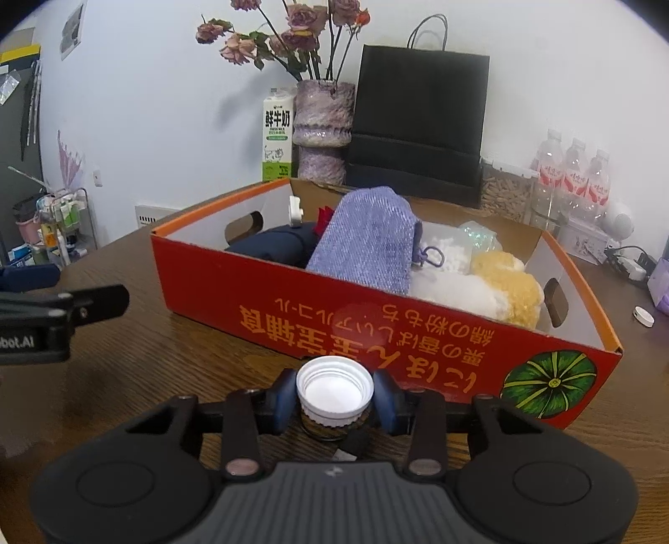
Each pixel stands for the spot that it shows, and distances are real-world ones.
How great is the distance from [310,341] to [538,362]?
0.132m

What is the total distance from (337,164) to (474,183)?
0.931ft

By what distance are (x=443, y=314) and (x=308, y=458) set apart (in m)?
0.098

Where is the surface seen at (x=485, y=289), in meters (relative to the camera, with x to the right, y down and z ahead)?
(0.105, -0.009, 0.202)

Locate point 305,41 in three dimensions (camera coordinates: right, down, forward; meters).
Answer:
(-0.054, -0.466, 0.408)

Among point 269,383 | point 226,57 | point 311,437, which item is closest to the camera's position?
point 311,437

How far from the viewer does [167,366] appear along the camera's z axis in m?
0.189

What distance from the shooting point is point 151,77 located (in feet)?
2.454

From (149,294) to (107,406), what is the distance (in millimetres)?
136

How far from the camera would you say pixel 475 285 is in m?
0.205

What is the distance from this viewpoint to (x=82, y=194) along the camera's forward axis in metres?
1.201

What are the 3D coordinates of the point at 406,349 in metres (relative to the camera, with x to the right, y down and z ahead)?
(0.038, 0.025, 0.164)

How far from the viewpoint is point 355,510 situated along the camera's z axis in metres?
0.045

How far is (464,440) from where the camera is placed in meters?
0.155

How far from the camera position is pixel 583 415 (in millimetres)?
163

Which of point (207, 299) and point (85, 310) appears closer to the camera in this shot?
point (85, 310)

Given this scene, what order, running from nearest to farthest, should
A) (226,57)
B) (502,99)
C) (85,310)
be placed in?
(85,310) → (226,57) → (502,99)

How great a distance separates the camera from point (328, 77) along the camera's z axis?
500 mm

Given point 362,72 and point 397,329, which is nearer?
point 397,329

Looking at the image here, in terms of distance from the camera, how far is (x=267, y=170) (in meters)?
0.664

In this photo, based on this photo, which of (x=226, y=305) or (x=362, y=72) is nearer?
(x=226, y=305)

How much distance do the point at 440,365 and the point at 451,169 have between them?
0.465 meters

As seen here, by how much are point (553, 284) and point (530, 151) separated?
17.80 inches
